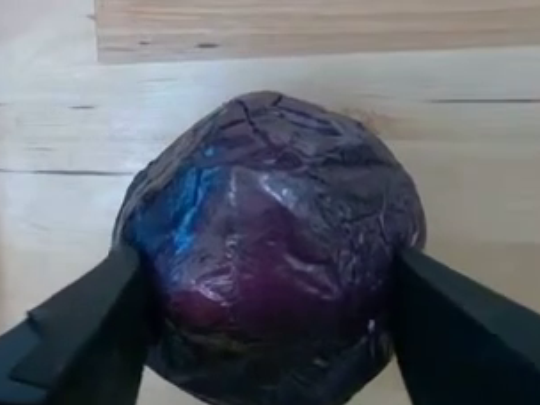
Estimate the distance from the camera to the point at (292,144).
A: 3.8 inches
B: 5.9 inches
A
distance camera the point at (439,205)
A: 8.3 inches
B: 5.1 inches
B
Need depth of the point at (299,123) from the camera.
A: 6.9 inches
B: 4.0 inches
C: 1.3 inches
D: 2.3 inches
B
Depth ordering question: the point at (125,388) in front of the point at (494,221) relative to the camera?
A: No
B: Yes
B
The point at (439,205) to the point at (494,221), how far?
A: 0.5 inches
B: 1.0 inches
A
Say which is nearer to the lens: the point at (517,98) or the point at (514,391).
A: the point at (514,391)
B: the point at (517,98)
A
